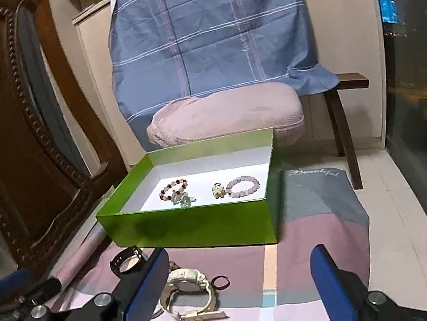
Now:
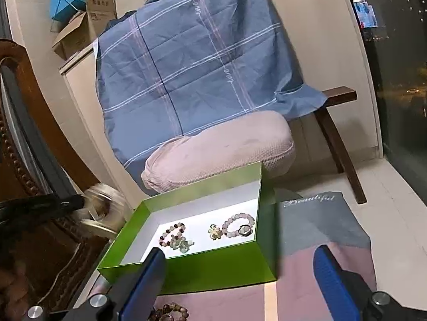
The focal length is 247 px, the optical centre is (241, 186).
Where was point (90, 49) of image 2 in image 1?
[107, 2]
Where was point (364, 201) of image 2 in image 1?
[360, 187]
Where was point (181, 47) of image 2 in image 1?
[201, 10]
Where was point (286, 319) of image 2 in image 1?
[283, 282]
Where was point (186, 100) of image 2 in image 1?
[199, 63]
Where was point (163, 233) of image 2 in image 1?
[164, 187]
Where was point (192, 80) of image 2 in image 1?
[207, 44]
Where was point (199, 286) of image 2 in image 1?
[199, 241]
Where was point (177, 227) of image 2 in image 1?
[180, 183]
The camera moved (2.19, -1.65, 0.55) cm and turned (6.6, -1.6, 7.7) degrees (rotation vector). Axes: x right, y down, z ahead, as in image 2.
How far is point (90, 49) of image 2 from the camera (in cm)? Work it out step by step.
Same point in image 1: (107, 2)
Lens distortion: too large to triangulate
Estimated depth: about 98.9 cm
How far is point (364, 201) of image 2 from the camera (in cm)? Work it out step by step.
Same point in image 1: (360, 187)
Lens distortion: too large to triangulate
Estimated depth: about 96.6 cm
